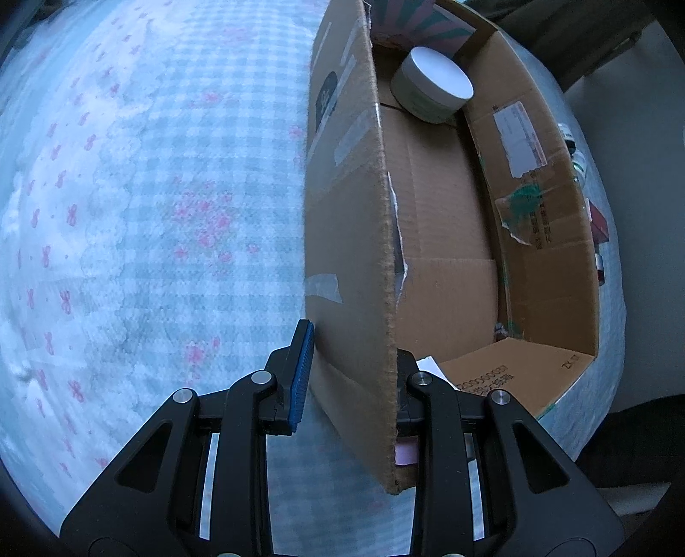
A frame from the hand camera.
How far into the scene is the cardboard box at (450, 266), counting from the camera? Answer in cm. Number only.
18.4

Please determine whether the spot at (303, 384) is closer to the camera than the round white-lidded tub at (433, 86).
Yes

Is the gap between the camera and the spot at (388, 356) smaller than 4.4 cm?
No

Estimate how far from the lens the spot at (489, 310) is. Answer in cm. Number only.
18.6

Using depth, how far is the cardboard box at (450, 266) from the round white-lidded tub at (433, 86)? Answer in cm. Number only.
14.3

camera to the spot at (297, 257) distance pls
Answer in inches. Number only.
6.2

